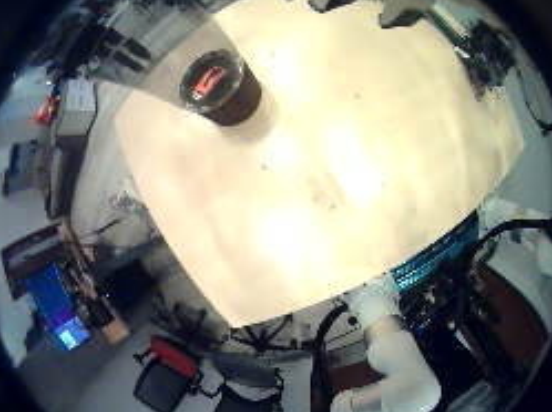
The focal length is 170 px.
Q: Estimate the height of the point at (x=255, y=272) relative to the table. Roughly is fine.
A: 0 mm.
